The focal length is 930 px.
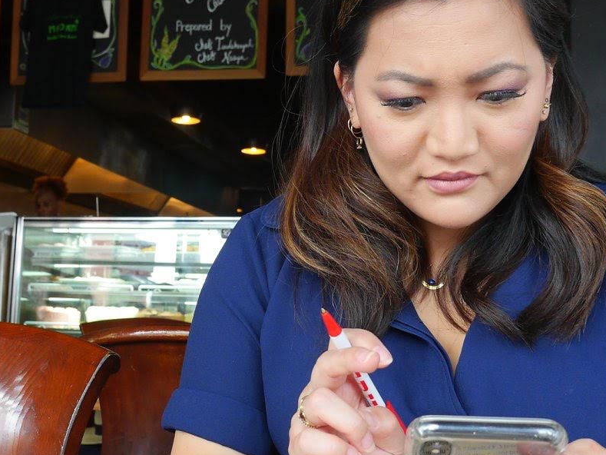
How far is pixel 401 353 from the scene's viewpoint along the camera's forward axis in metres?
1.22

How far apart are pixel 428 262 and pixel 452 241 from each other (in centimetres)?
6

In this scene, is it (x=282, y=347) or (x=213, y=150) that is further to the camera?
(x=213, y=150)

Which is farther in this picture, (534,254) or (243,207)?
(243,207)

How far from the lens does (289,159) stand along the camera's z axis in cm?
158

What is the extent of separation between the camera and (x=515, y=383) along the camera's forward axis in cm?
117

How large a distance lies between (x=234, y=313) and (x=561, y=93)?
2.04 feet

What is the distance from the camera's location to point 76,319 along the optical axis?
4.65 meters

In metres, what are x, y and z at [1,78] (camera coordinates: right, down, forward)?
(-2.03, -1.01, 6.06)

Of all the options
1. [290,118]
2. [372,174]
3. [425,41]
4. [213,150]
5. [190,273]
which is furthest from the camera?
[213,150]

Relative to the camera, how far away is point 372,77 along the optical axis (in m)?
1.20

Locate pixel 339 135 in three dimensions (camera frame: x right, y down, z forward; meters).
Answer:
(0.06, -0.14, 1.46)

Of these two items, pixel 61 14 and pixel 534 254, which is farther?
pixel 61 14

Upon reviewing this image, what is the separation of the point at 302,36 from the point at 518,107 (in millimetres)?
4263

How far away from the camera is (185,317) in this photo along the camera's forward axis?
4.62 metres

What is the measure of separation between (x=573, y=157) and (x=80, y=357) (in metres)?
0.79

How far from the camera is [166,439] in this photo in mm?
2421

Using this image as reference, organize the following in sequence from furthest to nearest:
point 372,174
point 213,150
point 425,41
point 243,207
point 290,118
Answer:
point 213,150 > point 243,207 > point 290,118 > point 372,174 > point 425,41

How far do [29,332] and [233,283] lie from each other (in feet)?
0.95

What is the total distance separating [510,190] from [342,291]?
28 cm

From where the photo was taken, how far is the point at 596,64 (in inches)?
119

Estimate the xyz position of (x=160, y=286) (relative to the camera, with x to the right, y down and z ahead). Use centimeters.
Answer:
(-72, 30, 468)

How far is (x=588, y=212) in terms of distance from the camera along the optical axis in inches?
50.9
